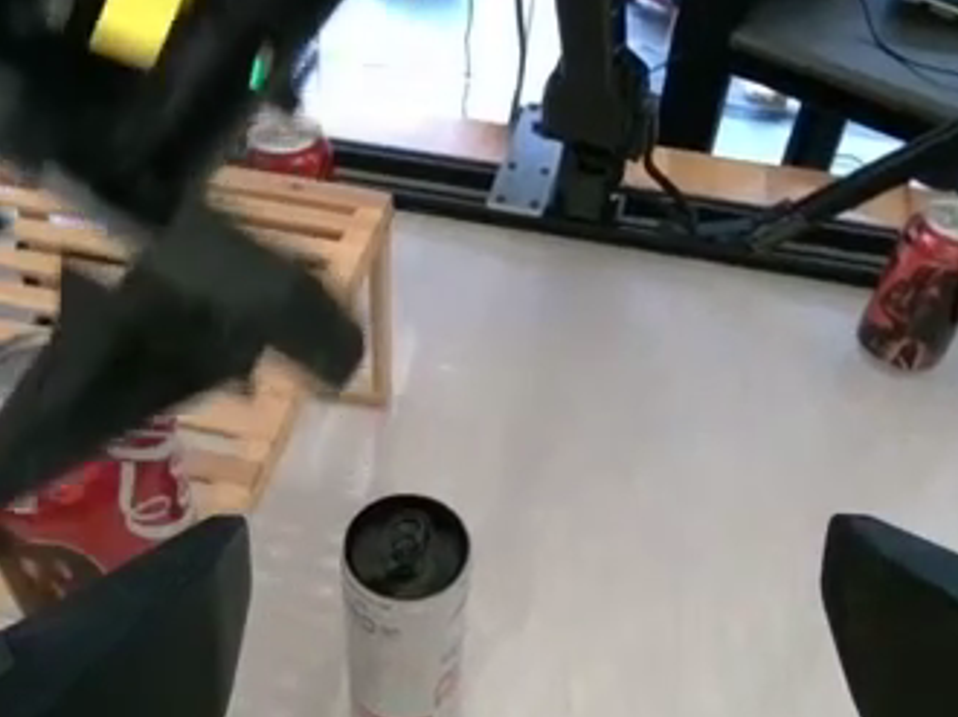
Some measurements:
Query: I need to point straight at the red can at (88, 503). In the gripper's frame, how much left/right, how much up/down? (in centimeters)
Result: Left by 11.7 centimetres; down by 7.4 centimetres.
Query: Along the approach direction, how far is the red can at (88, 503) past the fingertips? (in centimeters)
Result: ~15.8 centimetres.
